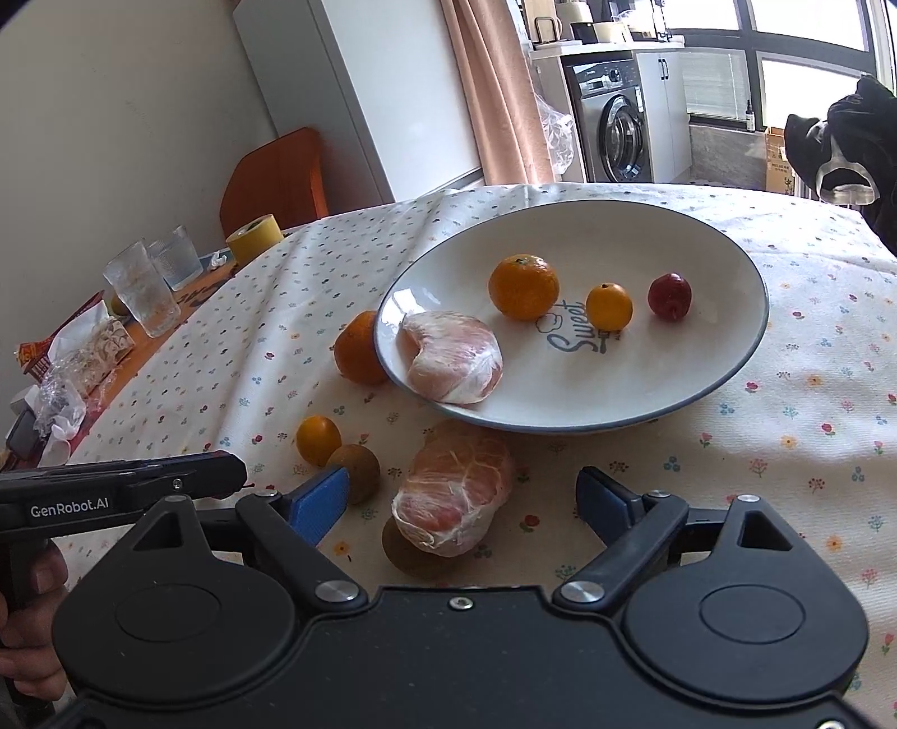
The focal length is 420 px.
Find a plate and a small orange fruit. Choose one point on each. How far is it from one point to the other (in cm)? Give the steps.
Plate: at (571, 378), depth ≈ 19.8 cm
Small orange fruit: at (525, 287), depth ≈ 22.5 cm
Gap in the image plane ≈ 5.3 cm
Depth gap = 22.5 - 19.8 = 2.7 cm
Distance = √(gap in the image plane² + depth gap²) = √(5.3² + 2.7²) = 5.9 cm
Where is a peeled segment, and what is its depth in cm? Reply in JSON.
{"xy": [456, 365], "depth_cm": 16.3}
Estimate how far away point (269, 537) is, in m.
0.069
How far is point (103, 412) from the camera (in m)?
0.339
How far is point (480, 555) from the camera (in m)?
0.148
